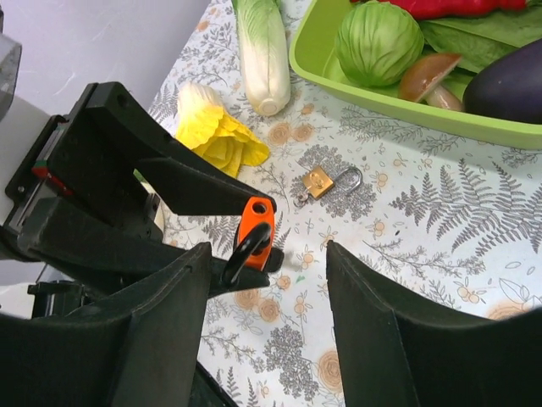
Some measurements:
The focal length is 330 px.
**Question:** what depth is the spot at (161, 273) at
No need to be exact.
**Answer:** The spot at (161, 273) sits about 104 millimeters away.

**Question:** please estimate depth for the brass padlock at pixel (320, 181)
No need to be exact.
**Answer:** 423 millimeters or so.

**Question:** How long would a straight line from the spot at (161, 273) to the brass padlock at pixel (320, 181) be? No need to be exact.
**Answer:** Around 337 millimeters, point to point.

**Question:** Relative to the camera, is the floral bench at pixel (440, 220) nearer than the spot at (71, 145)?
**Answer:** Nope

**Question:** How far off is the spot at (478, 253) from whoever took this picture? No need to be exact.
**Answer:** About 320 millimeters from the camera.

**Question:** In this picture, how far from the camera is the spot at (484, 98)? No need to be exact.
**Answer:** Roughly 297 millimeters.

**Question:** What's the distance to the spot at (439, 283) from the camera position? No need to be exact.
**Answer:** It's roughly 329 millimeters from the lens.

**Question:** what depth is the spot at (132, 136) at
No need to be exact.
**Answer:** That's 177 millimeters.

